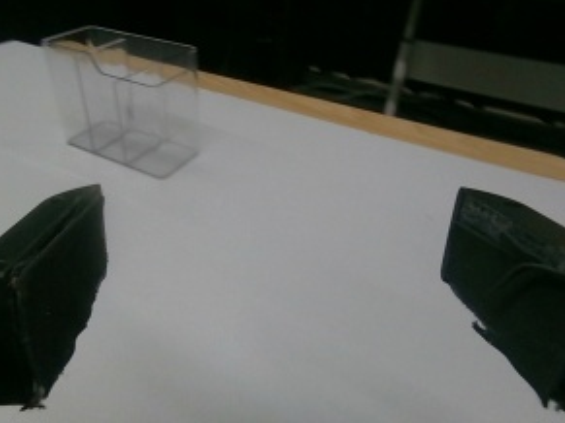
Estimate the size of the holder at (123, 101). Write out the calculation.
Real span ≈ 12.4 cm
Opposite edges: (117, 32), (124, 165)
Span in pixels = sqrt((124 - 117)^2 + (165 - 32)^2) = 133 px
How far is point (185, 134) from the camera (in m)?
0.373
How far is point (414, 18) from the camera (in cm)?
148.9
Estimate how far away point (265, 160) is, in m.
0.399
